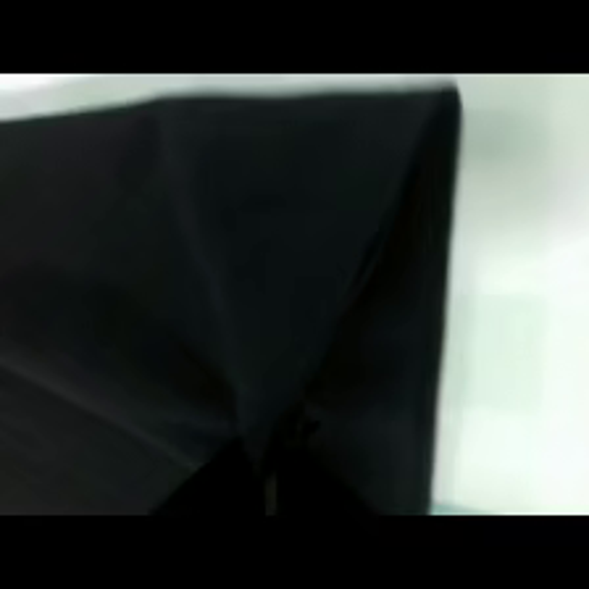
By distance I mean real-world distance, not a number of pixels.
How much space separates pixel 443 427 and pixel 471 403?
15 millimetres

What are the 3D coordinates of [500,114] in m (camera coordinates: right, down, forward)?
(0.067, -0.058, 0.166)

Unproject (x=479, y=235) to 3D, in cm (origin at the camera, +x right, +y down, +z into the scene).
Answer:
(6.7, -2.8, 18.1)

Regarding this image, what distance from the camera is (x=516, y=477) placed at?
0.20 meters

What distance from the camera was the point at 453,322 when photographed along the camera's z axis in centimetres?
19.6

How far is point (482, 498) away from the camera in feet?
0.70

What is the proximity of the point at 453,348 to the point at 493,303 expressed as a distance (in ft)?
0.07

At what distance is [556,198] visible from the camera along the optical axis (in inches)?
6.53

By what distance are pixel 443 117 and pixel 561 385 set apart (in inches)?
3.47

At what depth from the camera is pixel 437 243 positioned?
0.19 metres

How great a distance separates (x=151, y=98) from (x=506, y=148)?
0.427 feet

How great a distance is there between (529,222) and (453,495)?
10.4 centimetres

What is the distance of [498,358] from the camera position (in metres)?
0.19

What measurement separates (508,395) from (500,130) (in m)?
0.08

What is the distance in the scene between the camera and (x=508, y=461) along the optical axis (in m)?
0.20

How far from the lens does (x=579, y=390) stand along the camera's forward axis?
0.18m

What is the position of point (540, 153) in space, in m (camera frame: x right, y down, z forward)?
(0.077, -0.047, 0.164)

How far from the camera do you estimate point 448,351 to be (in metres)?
0.20
